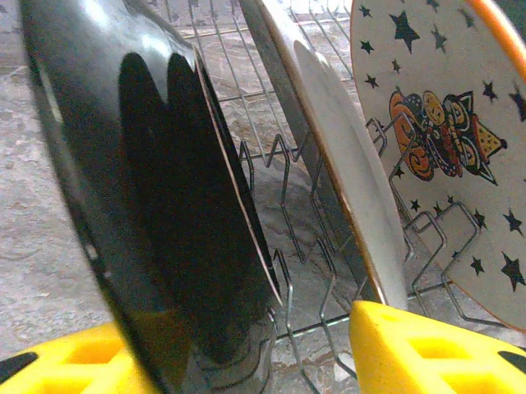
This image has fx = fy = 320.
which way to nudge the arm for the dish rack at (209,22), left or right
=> left
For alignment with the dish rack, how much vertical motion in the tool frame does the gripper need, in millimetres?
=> 102 up
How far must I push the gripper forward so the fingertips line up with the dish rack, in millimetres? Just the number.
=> 417
